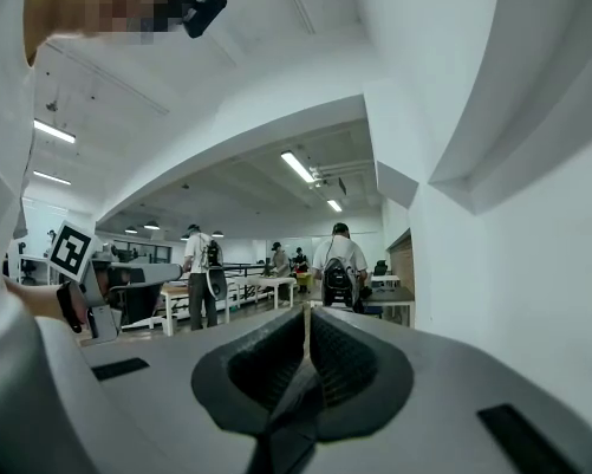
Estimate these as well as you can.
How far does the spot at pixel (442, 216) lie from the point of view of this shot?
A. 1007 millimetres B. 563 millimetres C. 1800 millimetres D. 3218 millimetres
B
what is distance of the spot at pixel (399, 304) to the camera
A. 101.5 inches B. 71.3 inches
B
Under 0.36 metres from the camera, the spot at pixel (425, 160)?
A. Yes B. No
B
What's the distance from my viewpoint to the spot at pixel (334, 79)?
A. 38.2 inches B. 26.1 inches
A
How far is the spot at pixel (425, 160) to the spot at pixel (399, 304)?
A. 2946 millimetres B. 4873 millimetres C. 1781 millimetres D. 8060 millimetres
C
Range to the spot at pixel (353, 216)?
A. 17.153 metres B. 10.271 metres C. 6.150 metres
C
